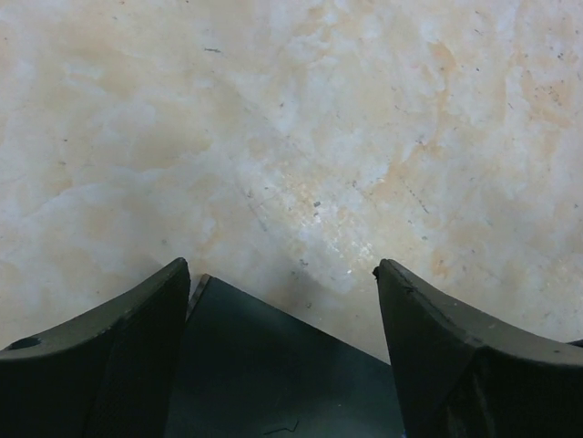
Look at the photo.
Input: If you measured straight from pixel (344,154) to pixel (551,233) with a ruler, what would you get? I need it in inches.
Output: 5.3 inches
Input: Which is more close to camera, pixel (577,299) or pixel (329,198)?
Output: Pixel (329,198)
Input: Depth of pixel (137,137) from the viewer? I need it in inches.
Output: 6.5 inches
